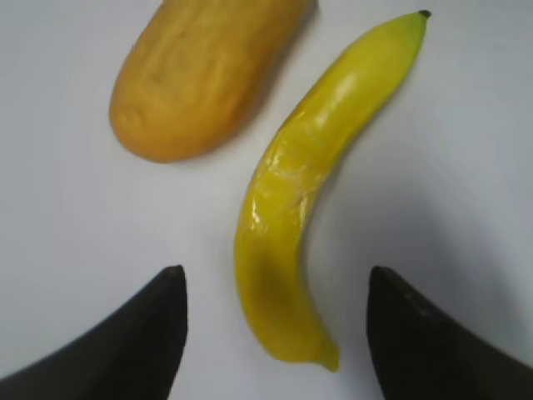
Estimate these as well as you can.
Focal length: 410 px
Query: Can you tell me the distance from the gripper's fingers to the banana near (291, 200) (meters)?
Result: roughly 0.066 m
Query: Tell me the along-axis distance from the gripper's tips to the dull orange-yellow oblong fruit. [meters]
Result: roughly 0.065 m
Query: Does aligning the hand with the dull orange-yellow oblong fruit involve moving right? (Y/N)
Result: N
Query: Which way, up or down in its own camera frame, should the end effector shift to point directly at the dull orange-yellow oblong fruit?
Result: up
